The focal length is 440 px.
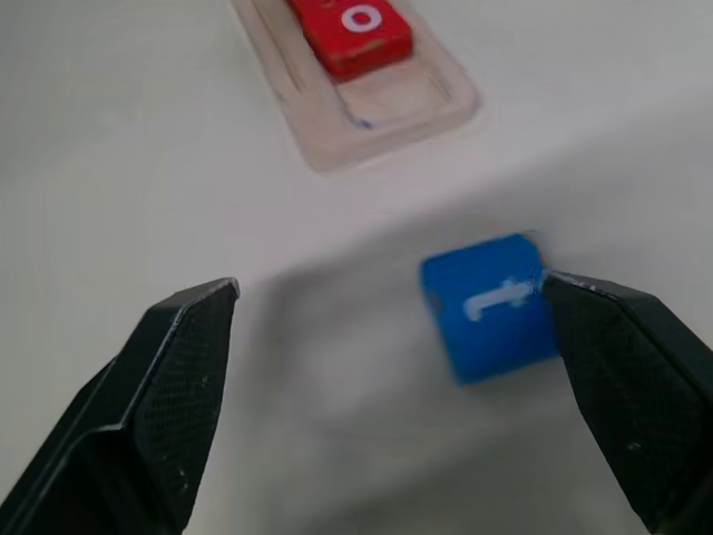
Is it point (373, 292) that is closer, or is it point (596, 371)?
point (596, 371)

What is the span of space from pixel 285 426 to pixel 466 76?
0.385ft

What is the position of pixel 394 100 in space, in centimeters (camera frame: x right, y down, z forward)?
(1.4, -5.3, 13.8)

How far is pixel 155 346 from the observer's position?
0.066 m

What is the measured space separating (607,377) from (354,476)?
52 millimetres

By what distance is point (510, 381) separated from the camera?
3.76 inches

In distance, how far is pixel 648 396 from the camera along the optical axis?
6.6 cm

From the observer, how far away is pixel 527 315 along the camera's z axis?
0.099m

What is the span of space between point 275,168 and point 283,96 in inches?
1.16

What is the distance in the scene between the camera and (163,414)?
63mm

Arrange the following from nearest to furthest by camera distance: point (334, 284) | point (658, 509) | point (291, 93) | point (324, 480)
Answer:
1. point (658, 509)
2. point (324, 480)
3. point (334, 284)
4. point (291, 93)

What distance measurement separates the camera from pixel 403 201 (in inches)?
4.81

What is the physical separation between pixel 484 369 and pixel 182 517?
65 mm

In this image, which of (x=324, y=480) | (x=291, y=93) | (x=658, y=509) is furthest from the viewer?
(x=291, y=93)

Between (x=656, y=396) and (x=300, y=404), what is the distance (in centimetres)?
6.7

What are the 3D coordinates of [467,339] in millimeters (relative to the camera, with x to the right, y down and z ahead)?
(26, 16, 98)

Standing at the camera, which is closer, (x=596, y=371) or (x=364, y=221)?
(x=596, y=371)

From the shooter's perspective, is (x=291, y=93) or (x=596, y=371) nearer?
(x=596, y=371)

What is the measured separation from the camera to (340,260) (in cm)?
11.6

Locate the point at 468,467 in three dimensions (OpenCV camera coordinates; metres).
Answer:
(0.024, 0.040, 0.088)

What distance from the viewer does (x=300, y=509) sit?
0.088 metres

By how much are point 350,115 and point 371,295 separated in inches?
2.42

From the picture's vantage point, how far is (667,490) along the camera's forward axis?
0.063 m
